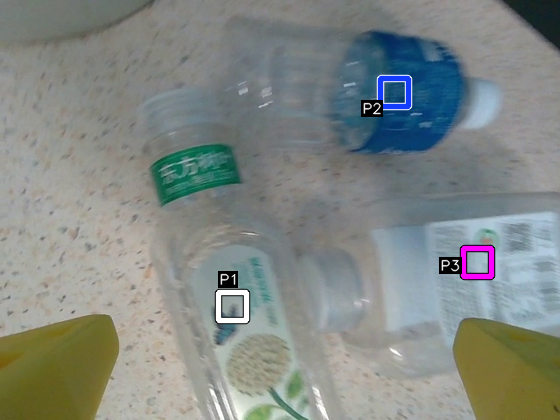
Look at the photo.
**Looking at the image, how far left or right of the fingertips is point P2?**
I'd say 2.0 in right.

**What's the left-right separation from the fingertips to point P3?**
It's 3.8 in right.

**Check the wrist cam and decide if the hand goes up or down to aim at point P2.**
Looks like up.

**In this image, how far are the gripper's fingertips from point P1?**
Roughly 1.5 in.

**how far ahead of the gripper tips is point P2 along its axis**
3.9 in forward.

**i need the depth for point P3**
It's roughly 6.7 in from the lens.

